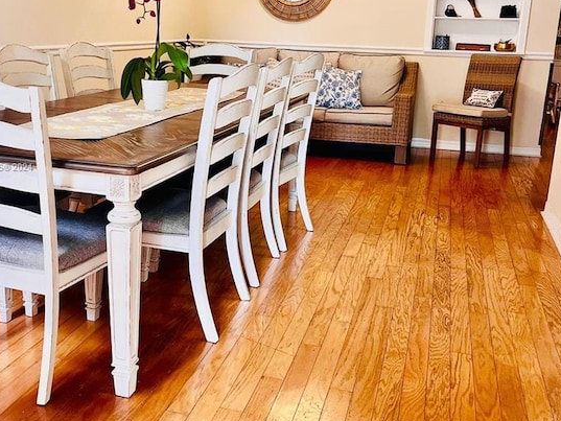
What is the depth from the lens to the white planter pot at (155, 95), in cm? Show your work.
Opposite edges: (154, 79), (154, 111)
True span across the line of sight ≈ 14.3 cm
Span in the image = 111 - 79 = 32 px
Focal length ≈ 630 px
Depth = focal length × true span / span in the image = 630 × 14.3 / 32 = 281.5 cm
